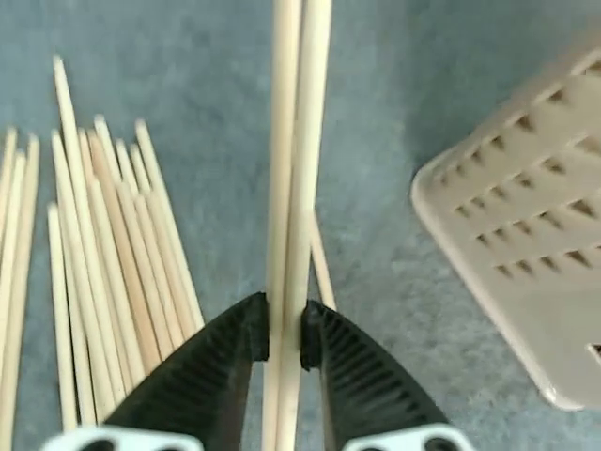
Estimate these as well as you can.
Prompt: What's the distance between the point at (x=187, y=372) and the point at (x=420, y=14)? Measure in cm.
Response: Around 23.4cm

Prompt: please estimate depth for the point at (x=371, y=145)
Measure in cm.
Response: Around 22.8cm

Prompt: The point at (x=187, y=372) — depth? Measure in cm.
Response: Around 9.3cm

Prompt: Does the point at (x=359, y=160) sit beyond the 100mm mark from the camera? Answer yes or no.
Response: Yes

